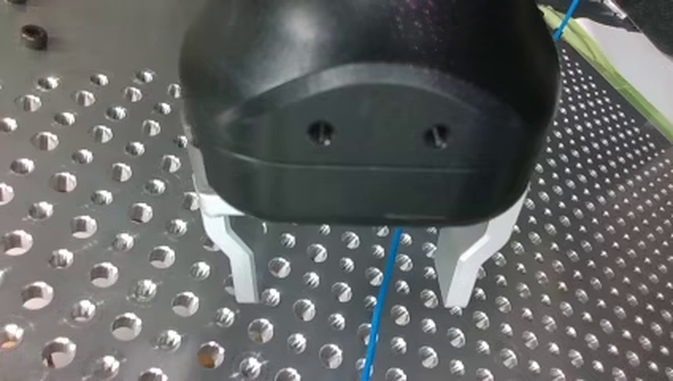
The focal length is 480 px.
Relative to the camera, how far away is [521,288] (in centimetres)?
29.0

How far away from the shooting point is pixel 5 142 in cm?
17.8

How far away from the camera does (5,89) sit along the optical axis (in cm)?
18.8

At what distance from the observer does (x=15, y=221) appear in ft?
0.544

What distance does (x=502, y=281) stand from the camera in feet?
0.939
